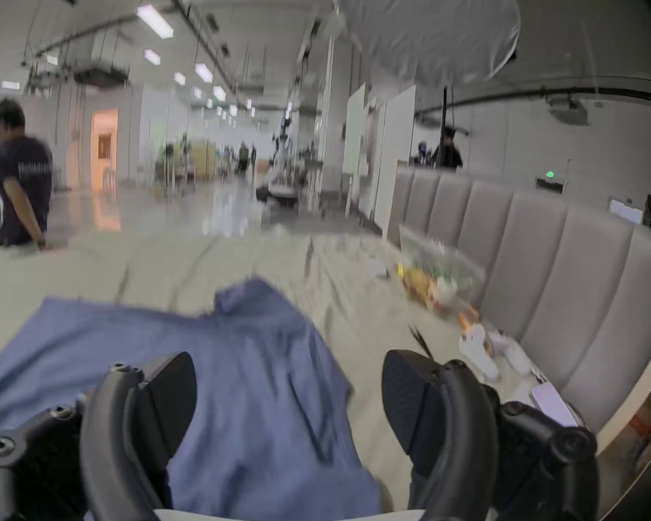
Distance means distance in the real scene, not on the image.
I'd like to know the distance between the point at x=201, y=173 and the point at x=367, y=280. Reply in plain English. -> In the real scene, the point at x=201, y=173 and the point at x=367, y=280 are separated by 7.06 m, point to point.
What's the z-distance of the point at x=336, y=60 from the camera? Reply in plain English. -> The point at x=336, y=60 is at a depth of 4.71 m.
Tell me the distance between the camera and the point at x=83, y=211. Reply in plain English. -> The camera sees the point at x=83, y=211 at a depth of 2.90 m.
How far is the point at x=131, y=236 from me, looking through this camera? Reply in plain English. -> The camera depth at the point at x=131, y=236 is 0.81 m.
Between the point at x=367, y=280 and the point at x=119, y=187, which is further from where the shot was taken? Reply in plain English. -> Measured from the camera, the farther of the point at x=119, y=187 and the point at x=367, y=280 is the point at x=119, y=187.
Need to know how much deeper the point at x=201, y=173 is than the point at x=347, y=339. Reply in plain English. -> Measured from the camera, the point at x=201, y=173 sits behind the point at x=347, y=339 by 5.73 m.
